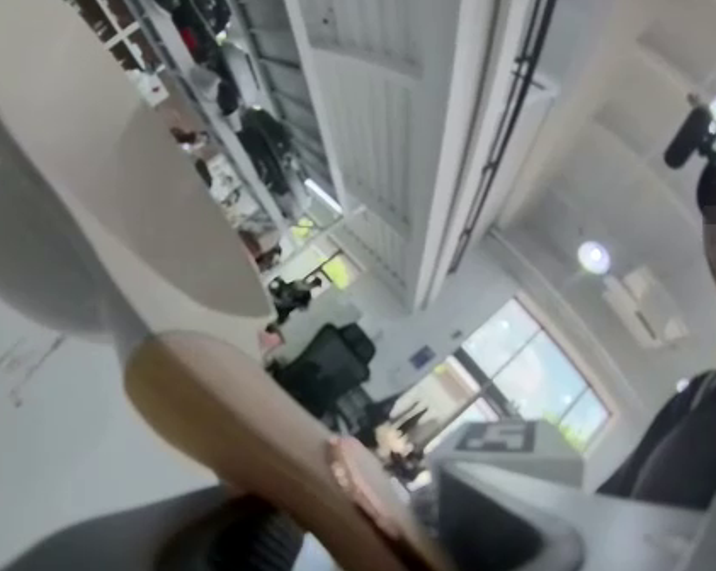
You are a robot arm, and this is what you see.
Range to the spot at pixel (296, 373)? Give it in cm. Leave out the unit.
Answer:
162
the depth at the spot at pixel (390, 371)? Give it in cm. Leave out the unit.
Answer:
436
distance from camera to the spot at pixel (271, 141)? Give it in cm. Leave out the unit.
Answer:
115
Estimate how far from the lens the spot at pixel (500, 259) is. Give it in cm. Leave out the unit.
Answer:
515
Is the spot at pixel (397, 457) farther from the camera than the spot at pixel (412, 316), or is it the other way around?
Answer:
spot at pixel (412, 316)
Measure how far the spot at pixel (412, 316) and the spot at pixel (390, 371) are from each other. Give it in cm. Leave out the unit.
Answer:
113
I want to know how far the spot at pixel (415, 313) is from the camera. Give it in cm. Leave out the unit.
Answer:
479
